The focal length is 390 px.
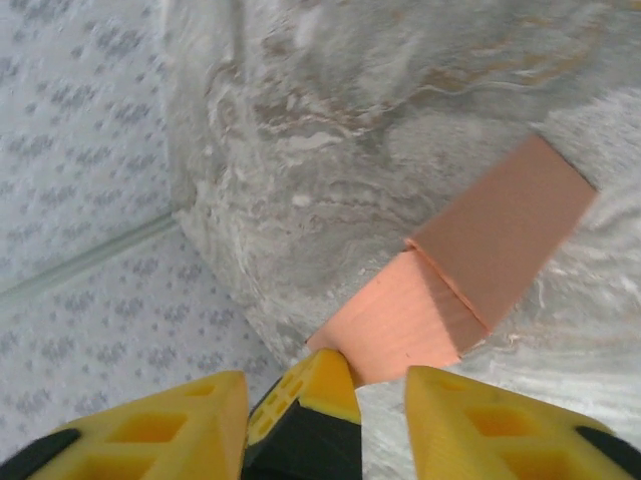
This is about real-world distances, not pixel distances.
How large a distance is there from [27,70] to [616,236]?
0.529 meters

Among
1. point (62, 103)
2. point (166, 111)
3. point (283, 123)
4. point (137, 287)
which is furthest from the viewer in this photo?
point (137, 287)

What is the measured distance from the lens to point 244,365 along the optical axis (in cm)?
75.8

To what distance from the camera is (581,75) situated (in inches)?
6.22

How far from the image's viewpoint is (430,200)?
254 millimetres

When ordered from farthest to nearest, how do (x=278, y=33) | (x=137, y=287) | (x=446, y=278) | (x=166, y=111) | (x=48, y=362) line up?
1. (x=137, y=287)
2. (x=48, y=362)
3. (x=166, y=111)
4. (x=278, y=33)
5. (x=446, y=278)

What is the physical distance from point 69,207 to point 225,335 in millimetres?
354

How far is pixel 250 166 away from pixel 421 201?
0.741ft

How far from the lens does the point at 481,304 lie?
0.127 m

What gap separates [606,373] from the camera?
217 mm

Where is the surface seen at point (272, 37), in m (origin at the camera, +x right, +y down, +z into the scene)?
(-0.036, -0.152, 0.292)

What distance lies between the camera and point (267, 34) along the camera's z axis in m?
0.294

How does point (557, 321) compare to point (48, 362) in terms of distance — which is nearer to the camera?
point (557, 321)

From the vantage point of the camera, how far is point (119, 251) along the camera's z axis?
777 millimetres

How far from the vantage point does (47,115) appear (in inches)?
18.25

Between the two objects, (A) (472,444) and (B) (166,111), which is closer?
(A) (472,444)

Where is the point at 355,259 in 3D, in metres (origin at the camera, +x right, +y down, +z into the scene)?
(0.032, 0.017, 0.356)

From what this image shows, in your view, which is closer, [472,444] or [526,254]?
[472,444]

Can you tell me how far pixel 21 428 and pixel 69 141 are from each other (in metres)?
0.468

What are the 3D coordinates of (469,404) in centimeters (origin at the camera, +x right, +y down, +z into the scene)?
(2.7, 3.0, 7.1)

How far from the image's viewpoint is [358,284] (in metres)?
0.373

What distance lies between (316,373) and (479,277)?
0.343 ft

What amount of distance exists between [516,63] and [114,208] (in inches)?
27.64
